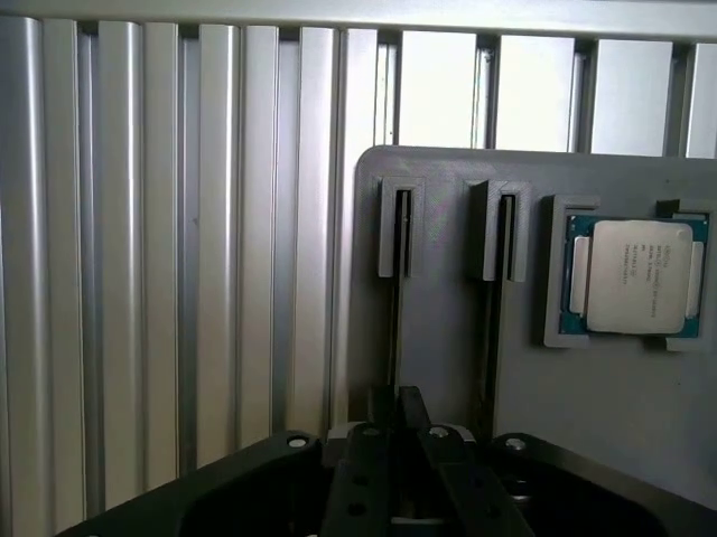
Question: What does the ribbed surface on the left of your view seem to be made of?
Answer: It seems to be made of silvery metal.

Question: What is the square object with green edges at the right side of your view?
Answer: a computer processor

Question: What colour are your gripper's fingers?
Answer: black

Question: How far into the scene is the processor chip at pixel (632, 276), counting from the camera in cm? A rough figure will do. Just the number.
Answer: 16

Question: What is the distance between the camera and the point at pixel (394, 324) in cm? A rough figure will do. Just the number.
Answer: 17

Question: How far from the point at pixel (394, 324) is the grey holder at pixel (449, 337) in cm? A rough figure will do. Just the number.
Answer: 2

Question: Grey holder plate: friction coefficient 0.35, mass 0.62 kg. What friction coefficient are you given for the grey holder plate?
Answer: 0.35

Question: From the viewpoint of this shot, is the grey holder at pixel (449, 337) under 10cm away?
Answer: No.

